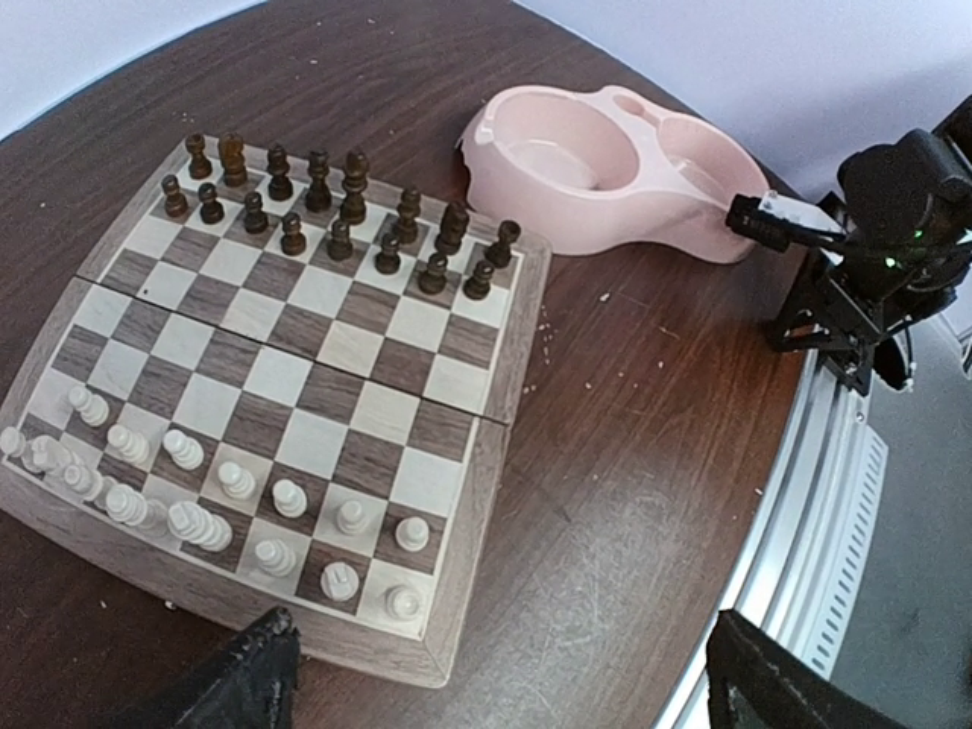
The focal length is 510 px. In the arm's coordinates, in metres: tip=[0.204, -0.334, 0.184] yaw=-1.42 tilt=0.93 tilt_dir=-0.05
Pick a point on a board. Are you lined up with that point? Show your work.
Board: pixel (312, 371)
Going straight down, the gripper lands at: (424, 633)
Gap right in the picture ≈ -0.069 m
Gap up in the picture ≈ 0.128 m
Picture right, in the arm's axes = (cos(yaw), sin(yaw)) = (cos(-1.42), sin(-1.42)) = (0.150, -0.989)
Picture up, in the arm's axes = (-sin(yaw), cos(yaw)) = (0.989, 0.150)
Move = gap right · picture right + gap up · picture up = -0.069 · (0.150, -0.989) + 0.128 · (0.989, 0.150) = (0.116, 0.087) m
Goal = tip + move = (0.204, -0.334) + (0.116, 0.087) = (0.320, -0.247) m
Distance to move = √(0.116² + 0.087²) = 0.145 m
Lined up (within 0.02 m)? 0.145 ≥ 0.02, so no
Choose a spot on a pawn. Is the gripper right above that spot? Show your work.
Pawn: pixel (176, 205)
Going straight down, the gripper lands at: (424, 633)
Gap right in the picture ≈ -0.183 m
Gap up in the picture ≈ 0.227 m
Picture right, in the arm's axes = (cos(yaw), sin(yaw)) = (cos(-1.42), sin(-1.42)) = (0.150, -0.989)
Picture up, in the arm's axes = (-sin(yaw), cos(yaw)) = (0.989, 0.150)
Move = gap right · picture right + gap up · picture up = -0.183 · (0.150, -0.989) + 0.227 · (0.989, 0.150) = (0.197, 0.215) m
Goal = tip + move = (0.204, -0.334) + (0.197, 0.215) = (0.401, -0.119) m
Distance to move = √(0.197² + 0.215²) = 0.292 m
Lined up (within 0.02 m)? 0.292 ≥ 0.02, so no
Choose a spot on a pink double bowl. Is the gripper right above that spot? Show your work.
Pink double bowl: pixel (599, 170)
Going straight down, the gripper lands at: (424, 633)
Gap right in the picture ≈ 0.126 m
Gap up in the picture ≈ 0.362 m
Picture right, in the arm's axes = (cos(yaw), sin(yaw)) = (cos(-1.42), sin(-1.42)) = (0.150, -0.989)
Picture up, in the arm's axes = (-sin(yaw), cos(yaw)) = (0.989, 0.150)
Move = gap right · picture right + gap up · picture up = 0.126 · (0.150, -0.989) + 0.362 · (0.989, 0.150) = (0.377, -0.070) m
Goal = tip + move = (0.204, -0.334) + (0.377, -0.070) = (0.581, -0.404) m
Distance to move = √(0.377² + (-0.070)²) = 0.383 m
Lined up (within 0.02 m)? 0.383 ≥ 0.02, so no
